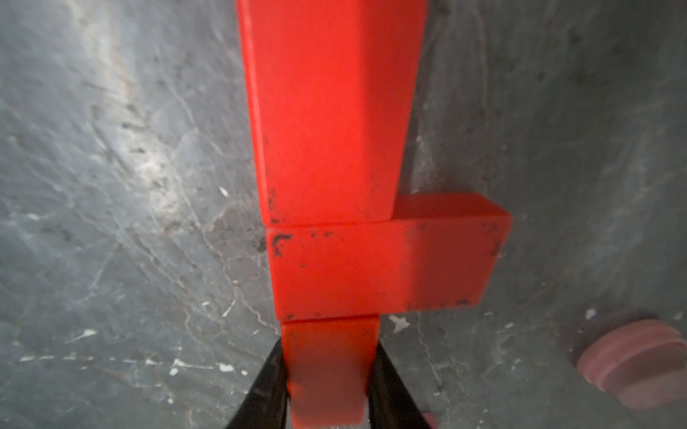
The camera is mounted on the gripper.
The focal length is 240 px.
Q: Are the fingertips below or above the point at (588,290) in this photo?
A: The fingertips appear below the point at (588,290) in the photo.
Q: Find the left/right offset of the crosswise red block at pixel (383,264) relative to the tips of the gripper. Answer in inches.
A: Laterally, the crosswise red block at pixel (383,264) lies away from the gripper tips by 0.5 inches to the right.
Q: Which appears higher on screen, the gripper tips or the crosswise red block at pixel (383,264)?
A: The crosswise red block at pixel (383,264) is higher in the photo.
